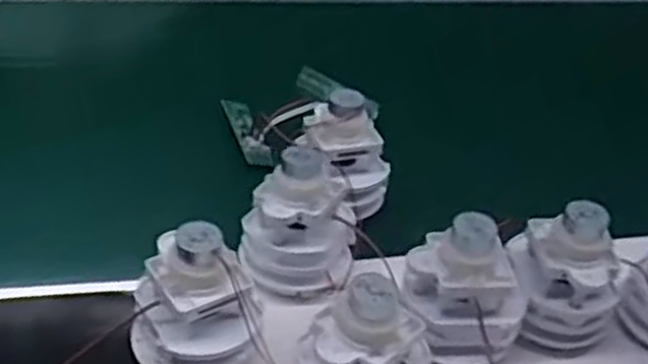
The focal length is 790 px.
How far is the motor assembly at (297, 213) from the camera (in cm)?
47.7
